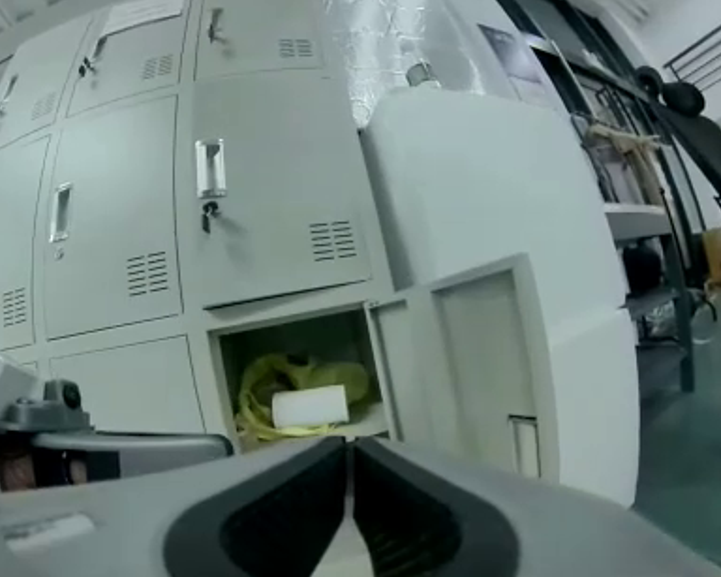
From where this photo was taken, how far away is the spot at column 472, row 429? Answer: around 0.30 m
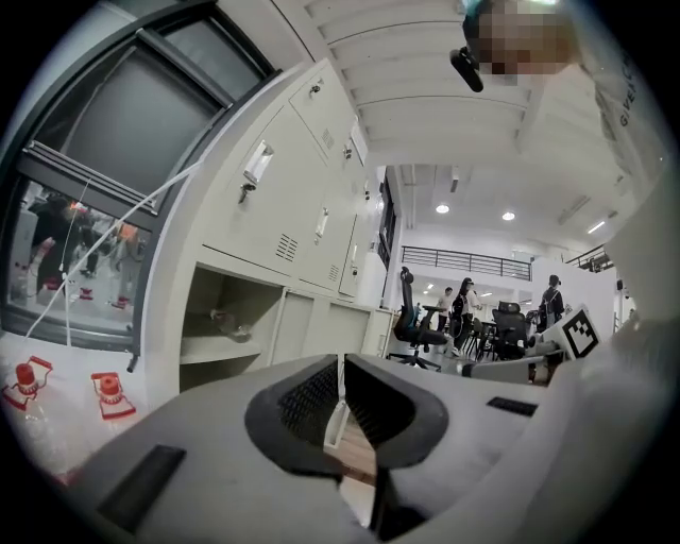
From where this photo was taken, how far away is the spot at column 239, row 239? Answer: around 0.30 m
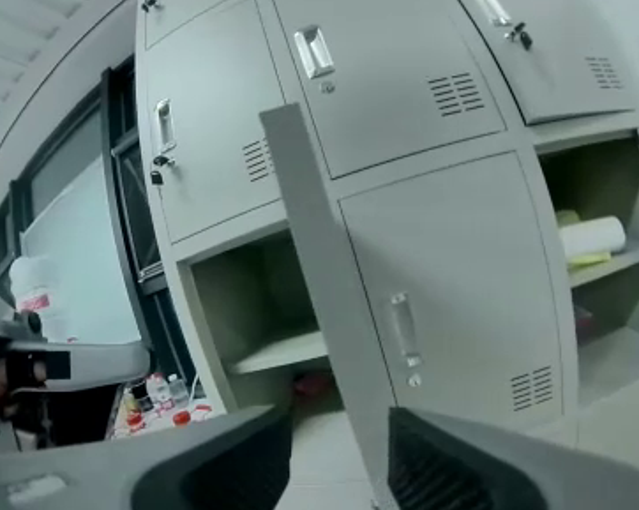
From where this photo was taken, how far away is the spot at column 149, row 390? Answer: around 1.14 m
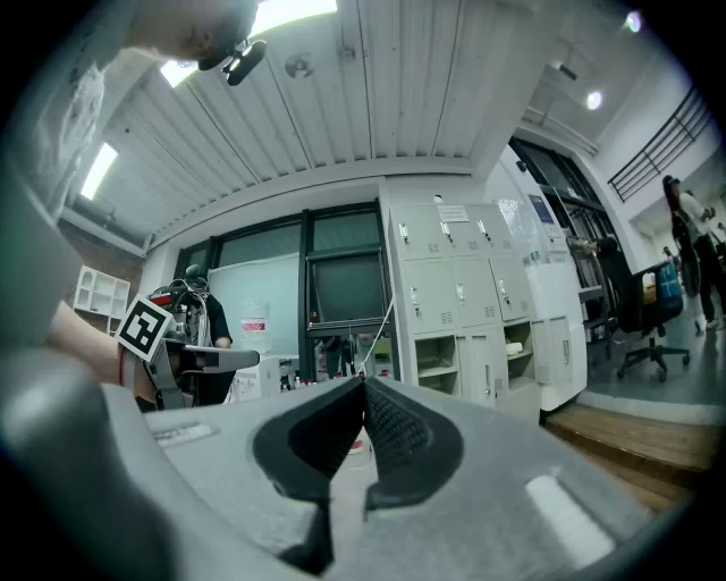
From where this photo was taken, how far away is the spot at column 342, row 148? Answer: around 1.60 m
